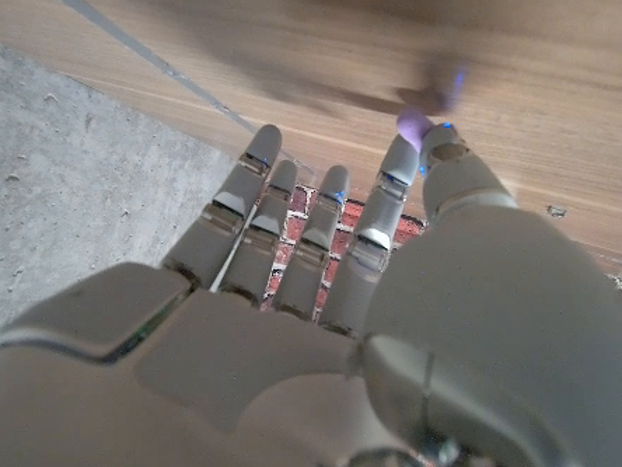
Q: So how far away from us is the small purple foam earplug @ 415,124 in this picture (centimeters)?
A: 12.7 cm or so.
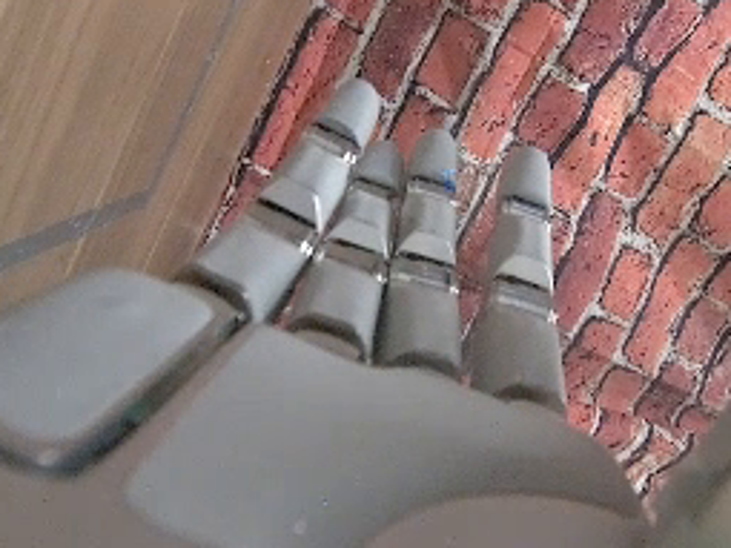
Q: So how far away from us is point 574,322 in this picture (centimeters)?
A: 83.1 cm or so.
